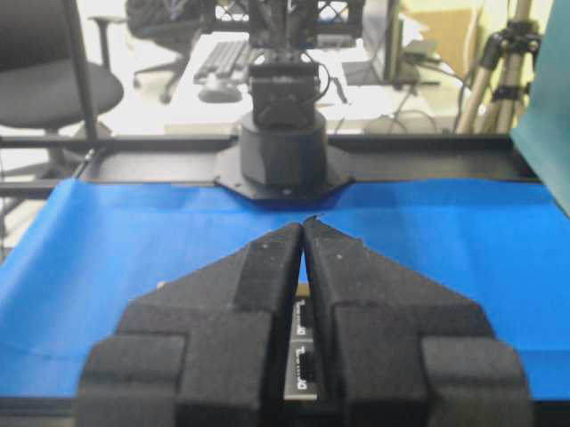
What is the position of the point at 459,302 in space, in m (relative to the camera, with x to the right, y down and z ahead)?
(0.029, 0.013, 0.094)

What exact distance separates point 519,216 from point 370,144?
0.912 ft

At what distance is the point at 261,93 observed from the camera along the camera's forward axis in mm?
718

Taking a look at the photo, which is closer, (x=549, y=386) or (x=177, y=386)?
(x=177, y=386)

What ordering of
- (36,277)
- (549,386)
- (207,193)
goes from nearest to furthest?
(549,386), (36,277), (207,193)

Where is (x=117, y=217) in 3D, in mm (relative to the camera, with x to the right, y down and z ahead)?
(-208, -5, 732)

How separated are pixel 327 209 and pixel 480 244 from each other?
0.619ft

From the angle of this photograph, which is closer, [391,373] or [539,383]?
[391,373]

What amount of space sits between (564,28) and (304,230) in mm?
710

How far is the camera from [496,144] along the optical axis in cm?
91.3

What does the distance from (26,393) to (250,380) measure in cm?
48.5

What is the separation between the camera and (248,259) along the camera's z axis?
115 mm

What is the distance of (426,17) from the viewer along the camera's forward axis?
8.579 feet

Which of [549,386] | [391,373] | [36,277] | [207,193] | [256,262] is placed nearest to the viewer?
[391,373]

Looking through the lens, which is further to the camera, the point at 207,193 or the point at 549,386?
the point at 207,193

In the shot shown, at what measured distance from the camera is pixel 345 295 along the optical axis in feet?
0.32

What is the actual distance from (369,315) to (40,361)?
1.672 feet

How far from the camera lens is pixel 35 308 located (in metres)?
0.58

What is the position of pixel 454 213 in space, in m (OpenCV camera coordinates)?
(0.217, -0.011, 0.725)

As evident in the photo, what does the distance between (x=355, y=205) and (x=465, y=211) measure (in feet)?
0.45

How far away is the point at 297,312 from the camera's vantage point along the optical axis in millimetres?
516

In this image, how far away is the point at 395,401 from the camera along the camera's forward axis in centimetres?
7.8

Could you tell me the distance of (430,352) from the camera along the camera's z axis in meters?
0.08
